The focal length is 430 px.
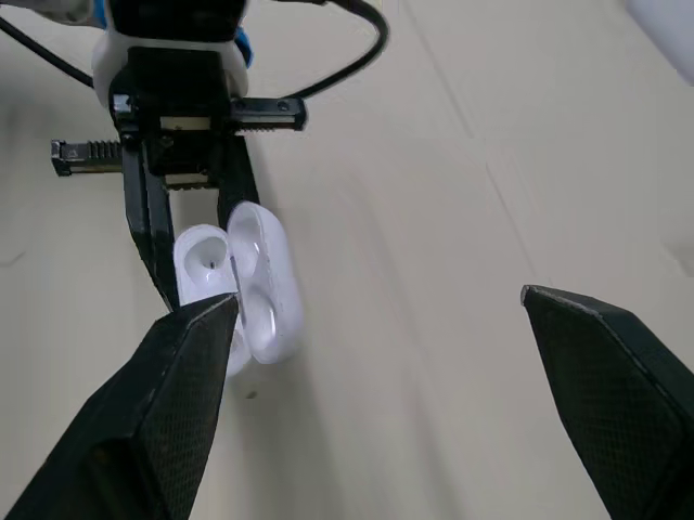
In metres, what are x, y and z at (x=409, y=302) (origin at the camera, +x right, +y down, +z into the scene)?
(0.039, 0.027, 0.278)

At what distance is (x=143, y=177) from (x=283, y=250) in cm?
6.8

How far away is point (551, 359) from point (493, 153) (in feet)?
1.036

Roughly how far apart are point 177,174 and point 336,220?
5.34 inches

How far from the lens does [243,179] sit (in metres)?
0.173

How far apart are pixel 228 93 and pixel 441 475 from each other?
218mm

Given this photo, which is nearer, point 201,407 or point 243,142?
point 201,407

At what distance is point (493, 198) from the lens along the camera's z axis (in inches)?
13.58

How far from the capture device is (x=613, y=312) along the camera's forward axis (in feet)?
0.250

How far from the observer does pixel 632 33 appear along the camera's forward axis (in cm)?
55.1

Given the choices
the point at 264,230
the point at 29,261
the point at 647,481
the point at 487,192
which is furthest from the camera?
the point at 487,192

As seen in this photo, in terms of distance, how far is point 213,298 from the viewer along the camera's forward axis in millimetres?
96

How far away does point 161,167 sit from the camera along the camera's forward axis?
166 mm

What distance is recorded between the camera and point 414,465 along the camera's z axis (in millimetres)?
231

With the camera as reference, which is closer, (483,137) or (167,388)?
(167,388)

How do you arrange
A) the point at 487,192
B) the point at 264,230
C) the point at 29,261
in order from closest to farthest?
the point at 264,230, the point at 29,261, the point at 487,192

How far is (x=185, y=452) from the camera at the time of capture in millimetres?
70

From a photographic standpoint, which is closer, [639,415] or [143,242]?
[639,415]

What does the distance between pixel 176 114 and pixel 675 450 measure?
16.8cm

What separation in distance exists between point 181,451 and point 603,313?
7.6cm

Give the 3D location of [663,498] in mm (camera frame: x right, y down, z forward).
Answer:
(45, 34, 61)

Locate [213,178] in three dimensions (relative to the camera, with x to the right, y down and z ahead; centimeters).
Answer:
(-5.8, -3.6, 18.0)

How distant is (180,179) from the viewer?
0.178m
